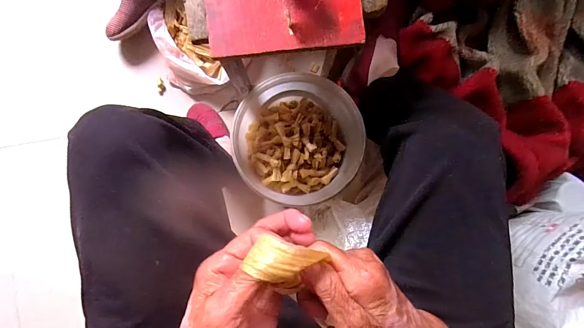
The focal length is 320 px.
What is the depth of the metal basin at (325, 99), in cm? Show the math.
Endpoints: (230, 137), (366, 137)
True size ≈ 27.2 cm
Size in pixels = 366 - 230 = 136 px
Distance = focal length × true size / size in pixels = 320 × 27.2 / 136 = 64.0 cm
